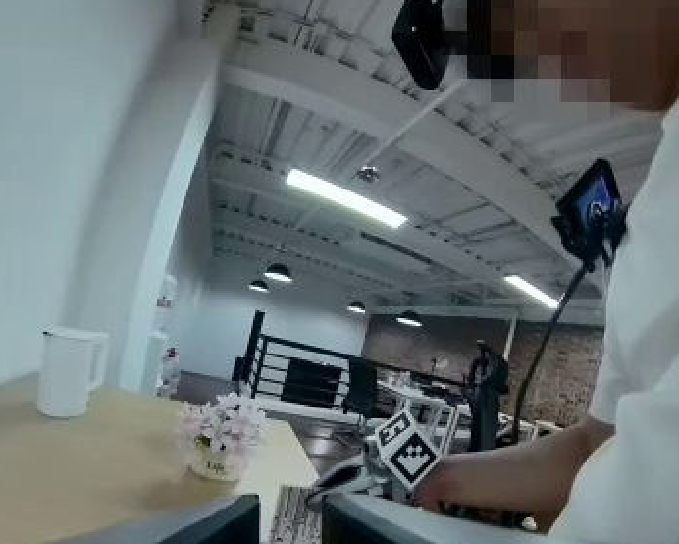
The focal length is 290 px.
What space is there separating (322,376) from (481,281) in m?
2.681

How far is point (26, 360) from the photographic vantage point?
2.091 ft

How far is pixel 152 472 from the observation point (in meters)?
0.441

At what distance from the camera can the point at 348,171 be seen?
10.581 feet

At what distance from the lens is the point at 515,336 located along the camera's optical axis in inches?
166.58

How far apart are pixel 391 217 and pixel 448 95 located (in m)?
1.303

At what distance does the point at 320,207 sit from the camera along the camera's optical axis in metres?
3.849

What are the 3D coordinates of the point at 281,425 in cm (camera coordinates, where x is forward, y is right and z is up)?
(99.9, -20.7, -57.5)

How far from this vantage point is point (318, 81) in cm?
187.8

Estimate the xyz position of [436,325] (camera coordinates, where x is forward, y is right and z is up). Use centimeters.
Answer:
(440.9, 146.7, -75.2)

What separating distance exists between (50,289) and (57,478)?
0.804 m

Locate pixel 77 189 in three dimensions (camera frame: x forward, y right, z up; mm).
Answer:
(865, -948, 369)

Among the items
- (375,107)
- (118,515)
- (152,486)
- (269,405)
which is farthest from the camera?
(269,405)

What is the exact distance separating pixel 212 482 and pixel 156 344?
1.629 m

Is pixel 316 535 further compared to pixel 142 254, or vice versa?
pixel 142 254

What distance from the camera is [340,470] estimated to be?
384mm

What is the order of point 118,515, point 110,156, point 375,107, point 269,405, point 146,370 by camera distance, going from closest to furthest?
point 118,515 → point 110,156 → point 146,370 → point 375,107 → point 269,405

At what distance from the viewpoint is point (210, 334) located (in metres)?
4.142

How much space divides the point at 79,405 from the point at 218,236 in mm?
4144

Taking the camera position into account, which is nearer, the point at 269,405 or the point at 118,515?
the point at 118,515

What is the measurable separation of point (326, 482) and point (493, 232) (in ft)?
12.447

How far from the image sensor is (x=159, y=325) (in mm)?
1874

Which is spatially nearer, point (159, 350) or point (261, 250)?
point (159, 350)
